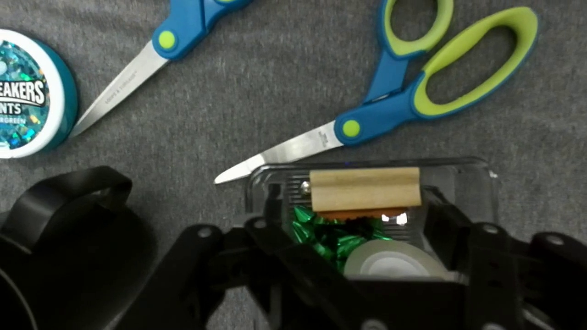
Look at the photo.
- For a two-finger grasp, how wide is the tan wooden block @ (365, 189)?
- Looks like 1.9 centimetres.
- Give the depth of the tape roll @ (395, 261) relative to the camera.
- Roughly 17.4 centimetres from the viewpoint.
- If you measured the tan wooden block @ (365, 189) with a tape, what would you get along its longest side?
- close to 5.2 centimetres
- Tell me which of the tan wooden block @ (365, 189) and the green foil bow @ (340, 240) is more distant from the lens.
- The green foil bow, it's more distant.
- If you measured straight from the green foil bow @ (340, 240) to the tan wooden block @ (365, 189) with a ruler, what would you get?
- Around 4.6 centimetres.
